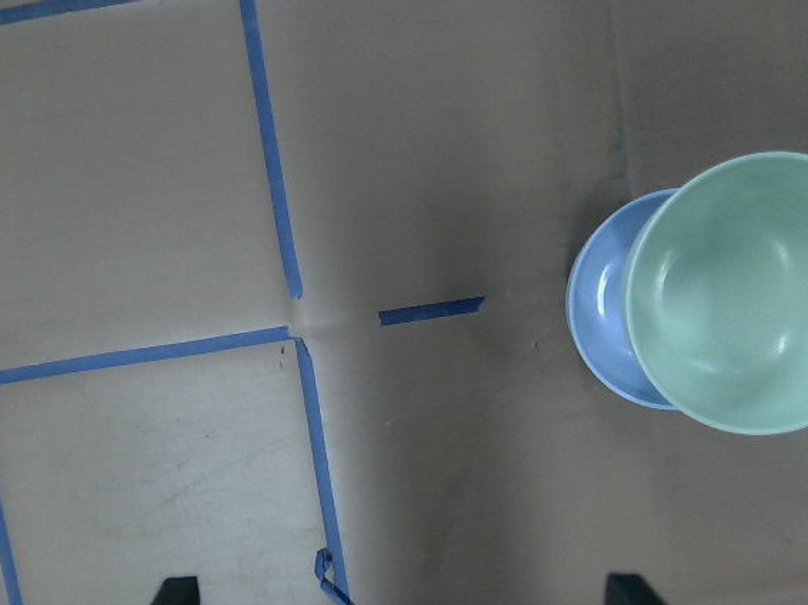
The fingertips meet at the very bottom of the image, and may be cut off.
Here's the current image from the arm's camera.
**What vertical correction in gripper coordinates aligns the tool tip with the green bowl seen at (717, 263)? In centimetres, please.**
Up by 8.2 centimetres.

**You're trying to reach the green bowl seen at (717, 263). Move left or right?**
Right.

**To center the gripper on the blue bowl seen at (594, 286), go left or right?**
Right.

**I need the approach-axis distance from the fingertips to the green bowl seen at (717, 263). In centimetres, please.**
28.0 centimetres.

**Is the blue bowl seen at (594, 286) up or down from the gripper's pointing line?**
Up.

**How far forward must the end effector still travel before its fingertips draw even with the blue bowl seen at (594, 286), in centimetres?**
28.4 centimetres.

